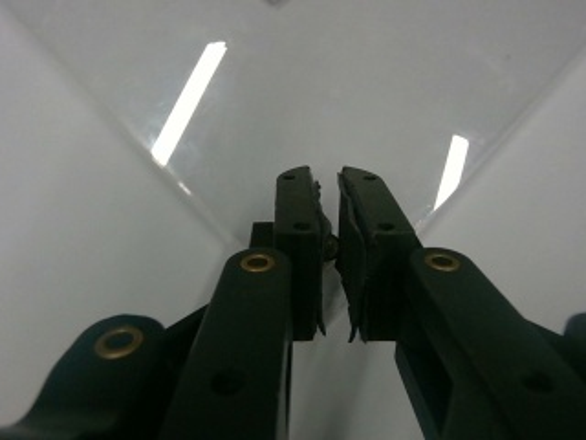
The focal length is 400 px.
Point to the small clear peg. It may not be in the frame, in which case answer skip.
skip
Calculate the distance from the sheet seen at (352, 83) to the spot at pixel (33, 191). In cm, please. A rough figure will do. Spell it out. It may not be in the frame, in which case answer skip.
Eleven centimetres
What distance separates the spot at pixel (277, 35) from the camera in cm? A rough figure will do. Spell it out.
Fifteen centimetres
